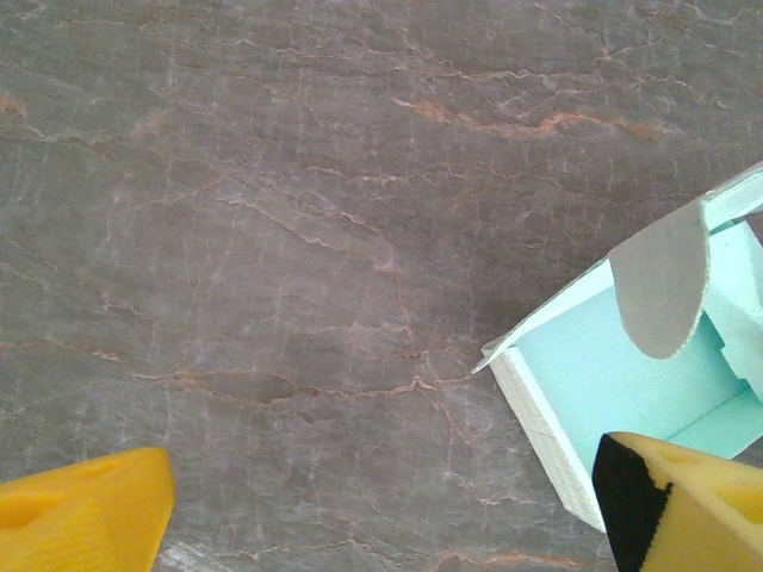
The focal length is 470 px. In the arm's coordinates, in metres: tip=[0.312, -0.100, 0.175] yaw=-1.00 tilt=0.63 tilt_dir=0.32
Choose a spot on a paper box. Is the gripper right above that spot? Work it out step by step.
Paper box: at (684, 384)
Going straight down, the gripper lands at: (331, 397)
Gap right in the picture: about 0.211 m
Gap up in the picture: about 0.003 m
Picture right, in the arm's axes = (cos(yaw), sin(yaw)) = (cos(-1.00), sin(-1.00)) = (0.540, -0.841)
Picture up, in the arm's axes = (-sin(yaw), cos(yaw)) = (0.841, 0.540)
Move = gap right * picture right + gap up * picture up = 0.211 * (0.540, -0.841) + 0.003 * (0.841, 0.540) = (0.116, -0.176) m
Goal = tip + move = (0.312, -0.100) + (0.116, -0.176) = (0.428, -0.276) m
Distance to move = sqrt(0.116^2 + (-0.176)^2) = 0.211 m
Lined up (within 0.02 m)? 0.211 >= 0.02, so no
